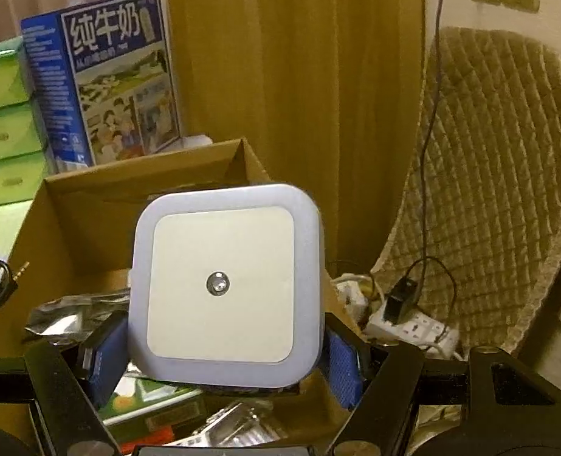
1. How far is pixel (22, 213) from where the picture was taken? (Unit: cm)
60.2 centimeters
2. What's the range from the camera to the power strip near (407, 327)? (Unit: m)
0.729 meters
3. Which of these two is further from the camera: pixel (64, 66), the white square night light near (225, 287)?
pixel (64, 66)
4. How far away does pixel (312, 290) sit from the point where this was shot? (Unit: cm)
12.2 centimeters
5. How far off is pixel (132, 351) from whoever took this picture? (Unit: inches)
4.9 inches
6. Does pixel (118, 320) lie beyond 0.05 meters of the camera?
yep
